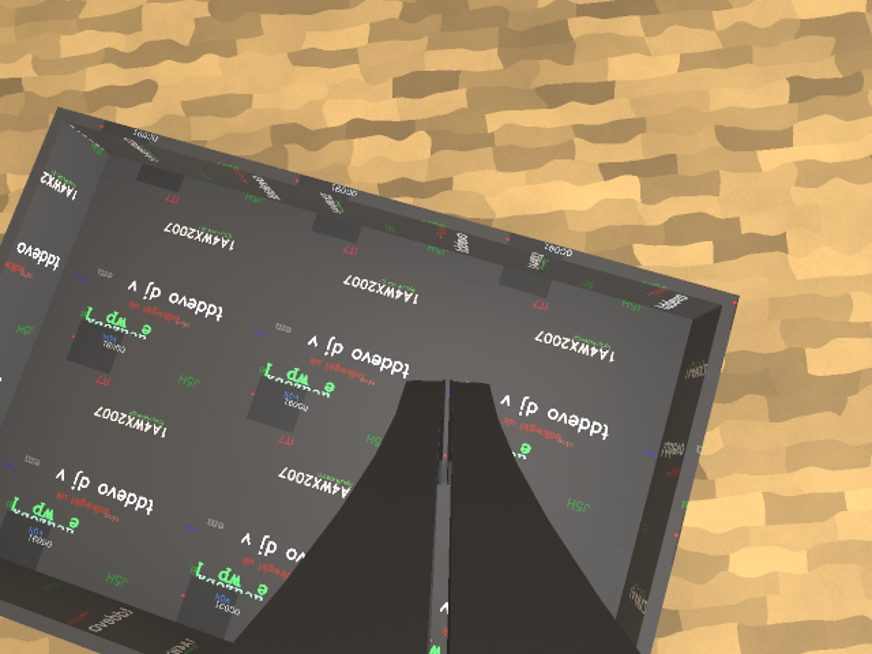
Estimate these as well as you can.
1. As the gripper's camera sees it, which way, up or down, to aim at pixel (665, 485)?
down
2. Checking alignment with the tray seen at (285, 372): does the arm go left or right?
left
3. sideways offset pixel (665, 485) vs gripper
right by 7.3 cm
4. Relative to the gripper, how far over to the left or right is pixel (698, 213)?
right by 9.7 cm
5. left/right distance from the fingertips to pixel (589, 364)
right by 5.2 cm
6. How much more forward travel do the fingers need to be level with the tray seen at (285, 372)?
roughly 11.2 cm
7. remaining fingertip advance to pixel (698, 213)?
roughly 14.4 cm
